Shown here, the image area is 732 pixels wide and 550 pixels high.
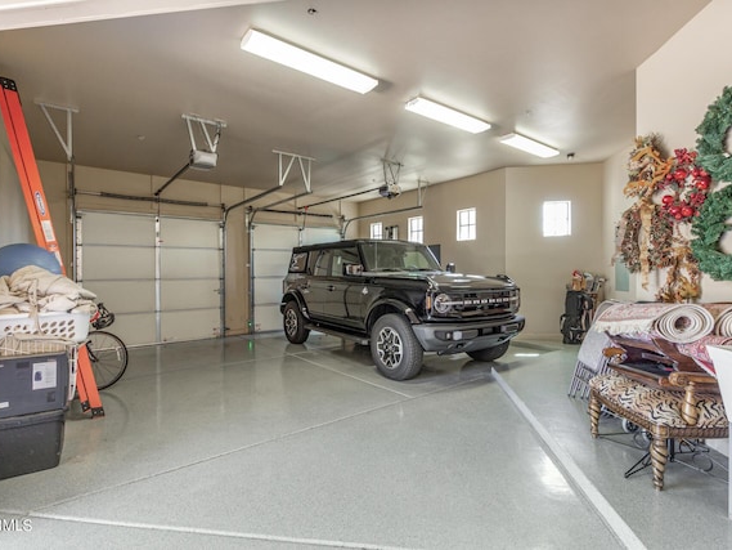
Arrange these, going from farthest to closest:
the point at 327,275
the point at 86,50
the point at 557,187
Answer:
the point at 557,187 > the point at 327,275 > the point at 86,50

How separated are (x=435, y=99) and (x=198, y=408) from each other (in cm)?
410

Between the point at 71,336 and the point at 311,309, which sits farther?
the point at 311,309

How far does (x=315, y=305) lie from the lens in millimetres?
5848

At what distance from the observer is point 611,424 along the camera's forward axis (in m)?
3.05

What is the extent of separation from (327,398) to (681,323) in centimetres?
290

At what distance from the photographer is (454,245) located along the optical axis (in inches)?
315

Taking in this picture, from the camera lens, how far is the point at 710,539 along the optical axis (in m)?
1.73

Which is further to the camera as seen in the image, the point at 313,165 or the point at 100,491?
the point at 313,165

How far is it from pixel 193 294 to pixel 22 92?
4467 millimetres

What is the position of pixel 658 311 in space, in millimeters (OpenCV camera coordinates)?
(1864, 232, 2341)

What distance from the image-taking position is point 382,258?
527 cm

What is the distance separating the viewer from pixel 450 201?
26.4 ft

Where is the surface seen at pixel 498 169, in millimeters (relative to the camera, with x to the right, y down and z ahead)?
(2580, -2063, 7054)

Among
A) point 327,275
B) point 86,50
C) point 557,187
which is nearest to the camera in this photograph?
point 86,50

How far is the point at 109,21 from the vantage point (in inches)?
102

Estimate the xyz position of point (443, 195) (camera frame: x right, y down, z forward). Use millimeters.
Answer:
(1754, -1827, 8219)

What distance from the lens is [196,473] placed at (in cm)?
224

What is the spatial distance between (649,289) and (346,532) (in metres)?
3.24

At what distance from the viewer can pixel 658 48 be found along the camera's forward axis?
3128 millimetres

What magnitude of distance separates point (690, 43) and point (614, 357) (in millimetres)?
2494

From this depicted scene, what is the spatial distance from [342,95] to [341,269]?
2.48m
